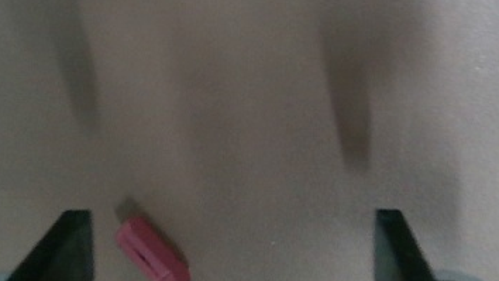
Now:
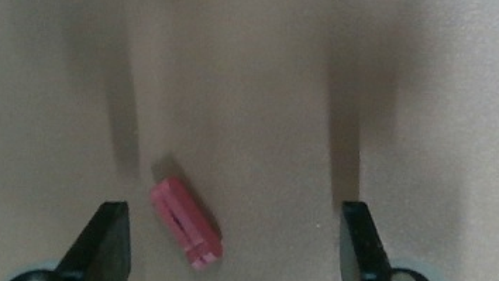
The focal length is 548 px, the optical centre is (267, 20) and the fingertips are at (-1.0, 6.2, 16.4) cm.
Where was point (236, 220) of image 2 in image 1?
[202, 245]
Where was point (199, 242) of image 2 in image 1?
[166, 274]
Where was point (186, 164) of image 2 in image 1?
[147, 202]
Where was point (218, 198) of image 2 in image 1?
[182, 226]
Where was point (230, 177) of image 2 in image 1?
[193, 202]
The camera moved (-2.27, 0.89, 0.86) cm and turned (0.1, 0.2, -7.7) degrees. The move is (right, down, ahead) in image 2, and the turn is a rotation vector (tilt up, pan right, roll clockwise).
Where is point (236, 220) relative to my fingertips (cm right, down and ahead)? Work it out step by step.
Same point in image 1: (202, 245)
Lens distortion: small
Without the rotation = (202, 245) rotated by (-0.1, -0.2, 7.7) degrees = (170, 235)
Shift in x = 170 − 236 = -66 px
Pixels from centre = 170 − 267 = -97 px
Depth = (focal length × move right − pixels from centre × move ahead) ÷ shift = (548 × (-2.27) − (-97) × 0.86) ÷ (-66) = (-1243.96 − (-83.42)) ÷ (-66) = -1160.54 ÷ (-66) = 17.6 cm
Right of the camera = (x − centre x) × depth ÷ focal length = (236 − 267) × 17.6 ÷ 548 = -1.0 cm
Down from the camera = (y − centre y) × depth ÷ focal length = (220 − 20) × 17.6 ÷ 548 = 6.4 cm
Offset = (right, down, depth) − fingertips = (-1.0, 6.4, 17.6) − (-1.0, 6.2, 16.4) = (0.0, 0.2, 1.2) cm
Would the fingertips close on that exact spot? maybe
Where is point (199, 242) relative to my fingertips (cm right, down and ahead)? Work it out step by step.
Same point in image 1: (166, 274)
Lens distortion: small
Without the rotation = (166, 274) rotated by (-0.1, -0.2, 7.7) degrees = (131, 259)
Shift in x = 131 − 199 = -68 px
Pixels from centre = 131 − 267 = -136 px
Depth = (focal length × move right − pixels from centre × move ahead) ÷ shift = (548 × (-2.27) − (-136) × 0.86) ÷ (-68) = (-1243.96 − (-116.96)) ÷ (-68) = -1127 ÷ (-68) = 16.6 cm
Right of the camera = (x − centre x) × depth ÷ focal length = (199 − 267) × 16.6 ÷ 548 = -2.1 cm
Down from the camera = (y − centre y) × depth ÷ focal length = (242 − 20) × 16.6 ÷ 548 = 6.7 cm
Offset = (right, down, depth) − fingertips = (-2.1, 6.7, 16.6) − (-1.0, 6.2, 16.4) = (-1.1, 0.5, 0.2) cm
Would the fingertips close on that exact spot? yes
